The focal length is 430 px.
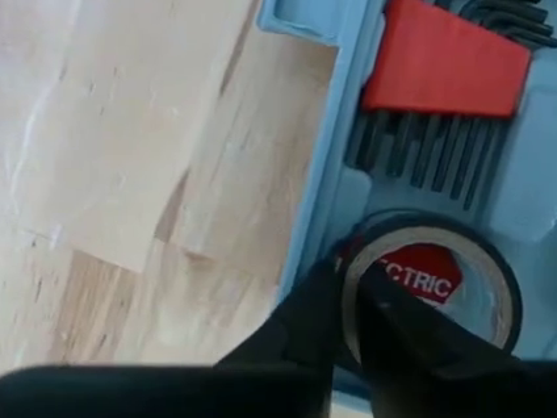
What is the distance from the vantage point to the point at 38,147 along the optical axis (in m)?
0.15

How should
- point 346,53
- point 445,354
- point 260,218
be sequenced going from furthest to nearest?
point 260,218, point 346,53, point 445,354

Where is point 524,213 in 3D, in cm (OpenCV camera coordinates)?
(6.5, 0.1, 10.6)

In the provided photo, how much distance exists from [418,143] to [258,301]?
0.07 meters

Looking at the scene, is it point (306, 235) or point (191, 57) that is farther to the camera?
point (191, 57)

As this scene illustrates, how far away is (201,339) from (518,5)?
13.4 cm

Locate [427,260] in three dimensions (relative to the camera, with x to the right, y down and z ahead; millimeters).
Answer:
(37, 13, 104)

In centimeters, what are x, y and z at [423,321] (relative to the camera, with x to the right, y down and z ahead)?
(2.5, 1.9, 7.0)

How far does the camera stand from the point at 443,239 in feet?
0.32

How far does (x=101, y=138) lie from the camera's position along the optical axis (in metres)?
0.14

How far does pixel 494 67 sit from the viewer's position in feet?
0.34

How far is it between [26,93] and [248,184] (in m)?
0.08

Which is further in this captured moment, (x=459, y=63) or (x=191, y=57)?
(x=191, y=57)

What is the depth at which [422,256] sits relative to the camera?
0.10 meters

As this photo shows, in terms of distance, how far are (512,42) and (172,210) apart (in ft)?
0.36

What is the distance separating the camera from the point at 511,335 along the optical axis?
0.10 meters

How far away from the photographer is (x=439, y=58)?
102mm

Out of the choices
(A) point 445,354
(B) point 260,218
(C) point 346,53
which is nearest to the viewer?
(A) point 445,354

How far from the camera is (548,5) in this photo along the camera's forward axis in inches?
4.30

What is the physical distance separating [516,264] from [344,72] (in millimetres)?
71

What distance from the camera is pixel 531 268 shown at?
0.11 metres

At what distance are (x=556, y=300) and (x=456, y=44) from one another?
7.6 cm
